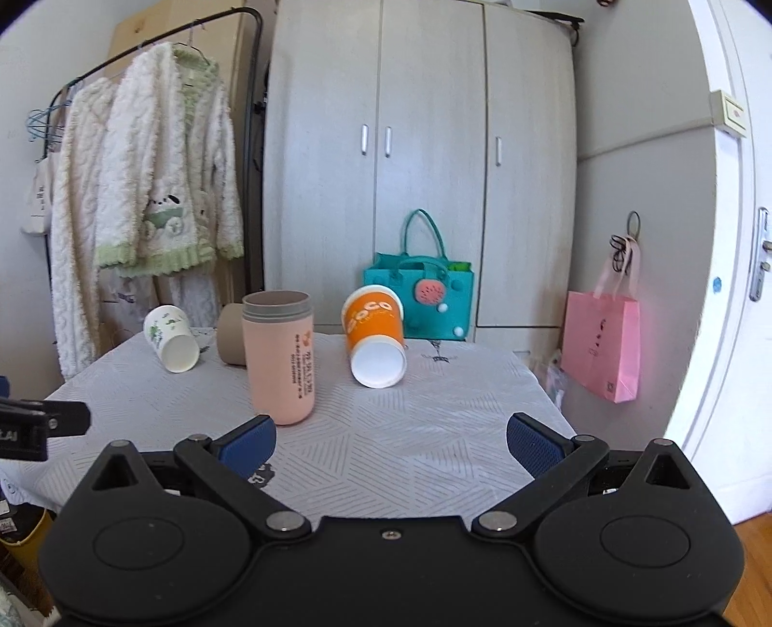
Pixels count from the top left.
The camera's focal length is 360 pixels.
Which horizontal direction in the frame leads the white floral paper cup at pixel x=167, y=327 to the teal felt bag at pixel x=435, y=288?

Right

Where is the orange paper cup at pixel x=371, y=316 relative to the white floral paper cup at pixel x=167, y=327 in the image, left or right?

Right

Looking at this image, is the orange paper cup at pixel x=371, y=316 placed to the right or the left of the tan cylinder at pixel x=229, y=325?

Right

Horizontal direction for moving the white floral paper cup at pixel x=167, y=327 to the pink bag at pixel x=601, y=338? (left/right)

Right

Is the orange paper cup at pixel x=371, y=316 narrow enough for a 30 millimetres grip?

No

In terms of distance from the camera, is the teal felt bag at pixel x=435, y=288 closer or farther than the pink cup at pixel x=277, y=320?

Farther

Relative to the teal felt bag at pixel x=435, y=288, tell me if the pink cup at pixel x=277, y=320 is right or left in the image.

Left

Is the pink bag at pixel x=601, y=338 farther from the camera than the orange paper cup at pixel x=371, y=316? Answer farther if so, closer if not.

Farther

